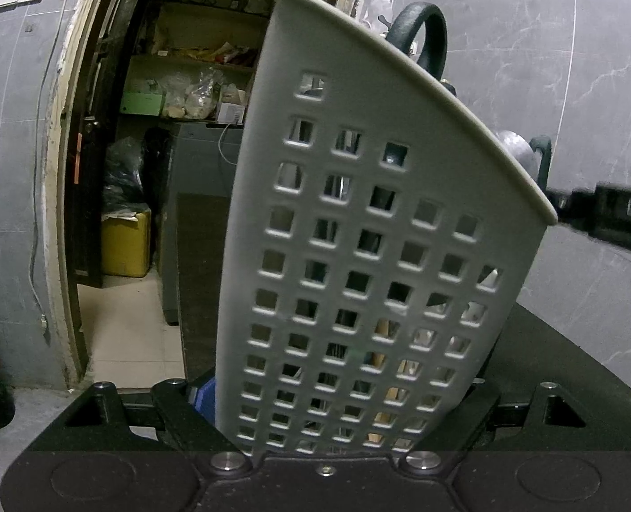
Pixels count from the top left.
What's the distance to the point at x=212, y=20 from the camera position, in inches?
Looks like 64.7 inches.
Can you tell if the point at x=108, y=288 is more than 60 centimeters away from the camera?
Yes
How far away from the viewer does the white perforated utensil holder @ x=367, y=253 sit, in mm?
Roughly 79 millimeters.
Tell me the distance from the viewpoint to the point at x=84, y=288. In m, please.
1.427 meters.
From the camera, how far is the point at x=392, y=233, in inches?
3.0 inches.
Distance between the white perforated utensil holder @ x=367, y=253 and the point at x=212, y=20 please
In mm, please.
Roughly 2265 millimeters.
